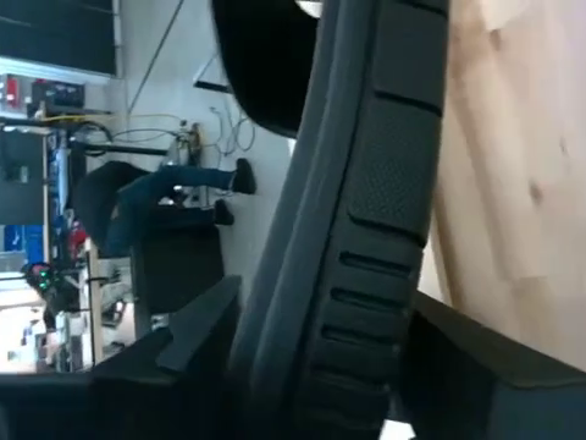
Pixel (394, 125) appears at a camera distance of 0.070 m.
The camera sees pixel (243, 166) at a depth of 2.571 m.
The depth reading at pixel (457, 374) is 0.068 m.
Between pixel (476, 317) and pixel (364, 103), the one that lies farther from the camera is pixel (476, 317).
